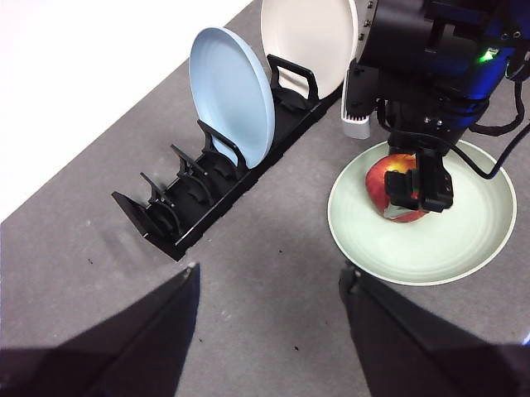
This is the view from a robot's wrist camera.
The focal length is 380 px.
1. L/R offset to the pale green plate @ (447, 257) from the tips (mm)? A rough figure will do.
Right by 191 millimeters
2. How far must the fingertips go to be at the black plate rack @ (208, 190) (mm)? A rough figure will do.
Approx. 443 millimeters
3. how far forward must the claw go to be level with the pale green plate @ (447, 257)
I need it in mm. A rough figure will do.
Approx. 245 millimeters
